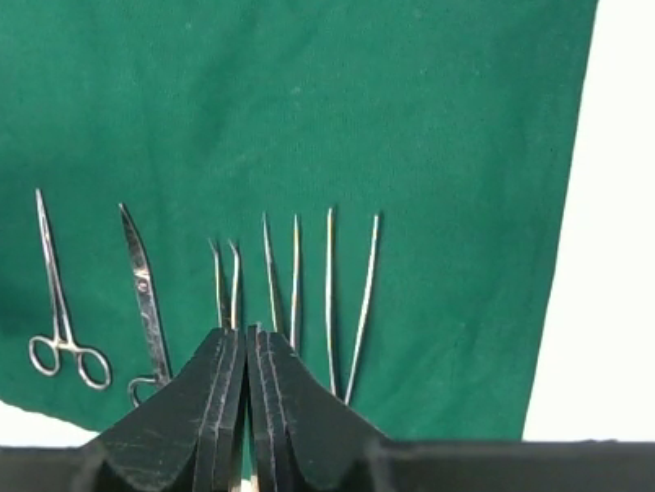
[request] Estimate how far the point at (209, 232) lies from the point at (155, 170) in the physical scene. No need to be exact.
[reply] Around 4cm.
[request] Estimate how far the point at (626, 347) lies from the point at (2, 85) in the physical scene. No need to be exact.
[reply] Around 31cm.
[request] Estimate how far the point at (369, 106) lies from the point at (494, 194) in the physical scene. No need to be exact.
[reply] Around 6cm.
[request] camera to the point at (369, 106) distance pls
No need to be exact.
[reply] Around 26cm.
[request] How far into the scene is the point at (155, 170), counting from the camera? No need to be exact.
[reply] Around 30cm.
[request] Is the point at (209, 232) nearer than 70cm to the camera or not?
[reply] Yep.
